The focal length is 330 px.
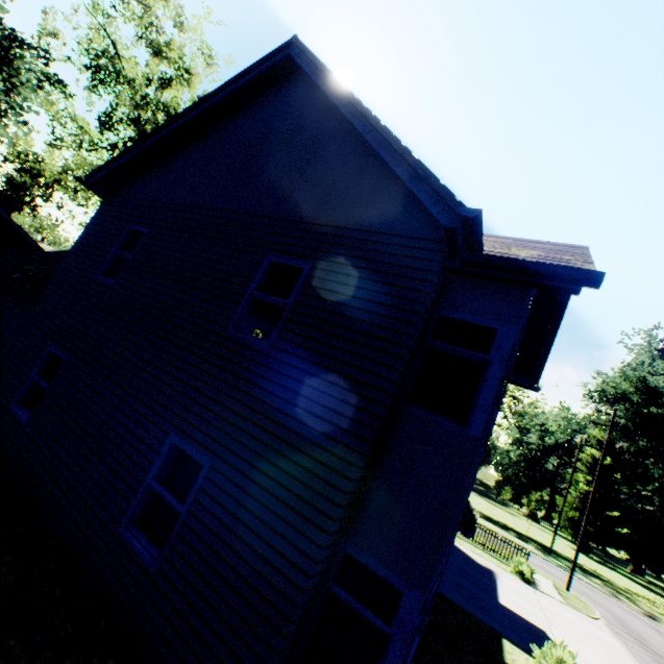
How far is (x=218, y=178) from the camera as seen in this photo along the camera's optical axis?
7870 millimetres

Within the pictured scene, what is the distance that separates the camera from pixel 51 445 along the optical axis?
6604 millimetres

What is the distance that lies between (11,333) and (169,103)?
71.7 ft

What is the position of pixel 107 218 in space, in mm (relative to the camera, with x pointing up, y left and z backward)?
(3183, 6274, -9342)

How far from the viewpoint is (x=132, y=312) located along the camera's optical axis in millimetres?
7211

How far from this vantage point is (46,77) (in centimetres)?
1988

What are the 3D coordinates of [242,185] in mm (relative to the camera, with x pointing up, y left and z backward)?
(3255, 1982, -7390)

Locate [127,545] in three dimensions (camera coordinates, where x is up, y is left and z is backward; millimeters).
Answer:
(-3225, 3082, -5027)

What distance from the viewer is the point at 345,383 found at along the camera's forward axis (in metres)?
4.63

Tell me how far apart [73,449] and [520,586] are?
2086 cm

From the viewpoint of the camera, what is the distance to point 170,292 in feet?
22.8

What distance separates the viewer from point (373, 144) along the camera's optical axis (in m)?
5.45

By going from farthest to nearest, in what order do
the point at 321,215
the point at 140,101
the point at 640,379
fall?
the point at 640,379 > the point at 140,101 > the point at 321,215

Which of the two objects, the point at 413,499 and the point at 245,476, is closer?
the point at 413,499

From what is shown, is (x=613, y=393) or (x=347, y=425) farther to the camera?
(x=613, y=393)

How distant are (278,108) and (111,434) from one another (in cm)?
794

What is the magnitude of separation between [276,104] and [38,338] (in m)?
8.29

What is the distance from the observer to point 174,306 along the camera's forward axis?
265 inches

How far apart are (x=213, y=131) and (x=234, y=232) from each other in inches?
156

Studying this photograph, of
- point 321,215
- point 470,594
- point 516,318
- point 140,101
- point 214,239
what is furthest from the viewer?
point 140,101

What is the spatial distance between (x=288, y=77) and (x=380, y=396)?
841 centimetres

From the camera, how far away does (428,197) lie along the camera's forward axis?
4614mm

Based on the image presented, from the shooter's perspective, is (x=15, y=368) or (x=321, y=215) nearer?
(x=321, y=215)
